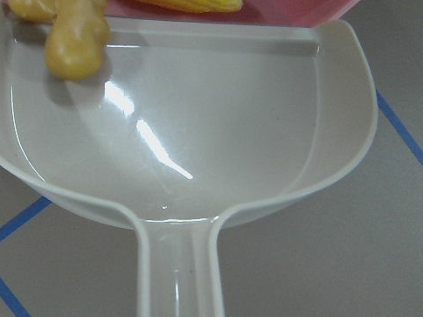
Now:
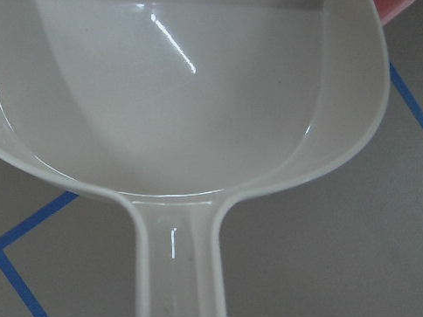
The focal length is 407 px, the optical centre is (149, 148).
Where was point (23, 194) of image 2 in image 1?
[1, 199]
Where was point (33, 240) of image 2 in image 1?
[13, 244]
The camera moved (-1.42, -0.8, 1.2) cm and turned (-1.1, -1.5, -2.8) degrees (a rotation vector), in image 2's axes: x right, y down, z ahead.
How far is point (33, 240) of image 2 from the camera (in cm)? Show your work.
In image 1: (13, 244)
Lens distortion: small
With the camera's turn undone = (13, 244) rotated by (1.1, 1.5, 2.8) degrees = (21, 229)
Shift in x = 21 − 33 = -12 px
Pixels from centre = 21 − 149 = -128 px
Depth = (focal length × move right − pixels from centre × move ahead) ÷ shift = (407 × (-1.42) − (-128) × 1.2) ÷ (-12) = (-577.94 − (-153.6)) ÷ (-12) = -424.34 ÷ (-12) = 35.4 cm
